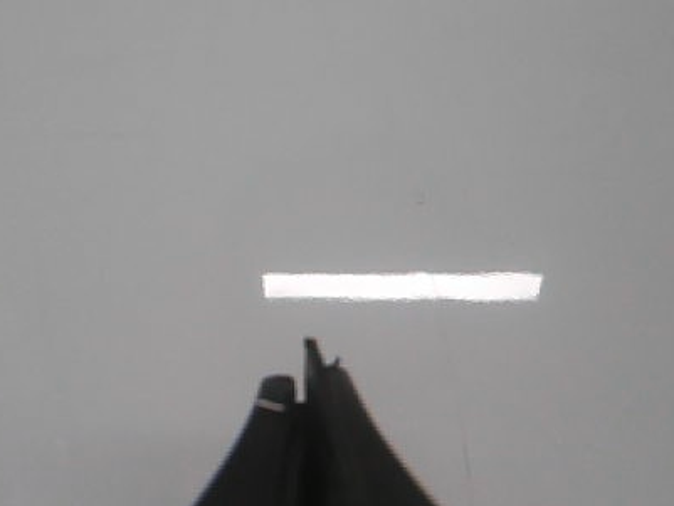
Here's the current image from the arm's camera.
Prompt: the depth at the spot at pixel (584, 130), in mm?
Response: around 381 millimeters

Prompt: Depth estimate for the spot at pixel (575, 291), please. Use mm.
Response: around 369 millimeters

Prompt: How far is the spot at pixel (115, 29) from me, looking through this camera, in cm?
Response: around 38.8 centimeters

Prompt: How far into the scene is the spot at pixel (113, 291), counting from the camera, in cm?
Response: around 37.1 centimeters

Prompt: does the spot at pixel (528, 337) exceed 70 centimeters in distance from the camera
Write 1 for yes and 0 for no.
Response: 0

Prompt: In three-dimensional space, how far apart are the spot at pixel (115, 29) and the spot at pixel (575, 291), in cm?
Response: around 24.5 centimeters

